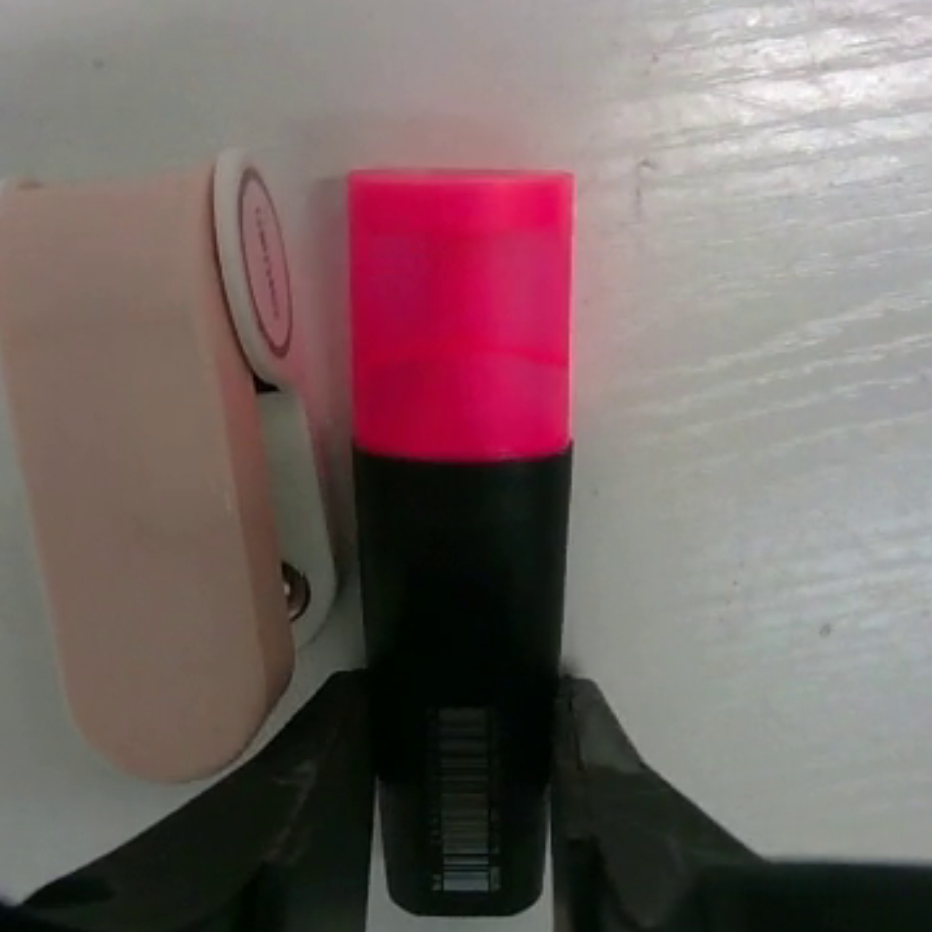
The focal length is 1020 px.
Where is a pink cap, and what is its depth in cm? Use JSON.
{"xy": [460, 257], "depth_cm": 11.1}
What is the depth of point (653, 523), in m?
0.142
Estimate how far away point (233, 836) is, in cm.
8.7
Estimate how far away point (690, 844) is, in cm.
8.5
